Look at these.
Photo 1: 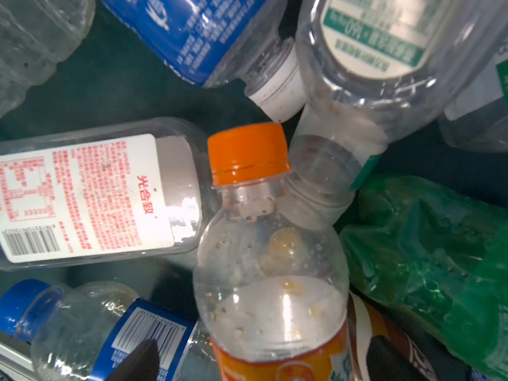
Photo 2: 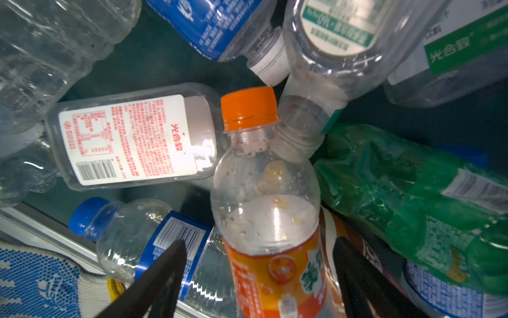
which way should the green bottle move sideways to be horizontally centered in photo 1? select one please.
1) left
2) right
1

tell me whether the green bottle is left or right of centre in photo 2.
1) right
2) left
1

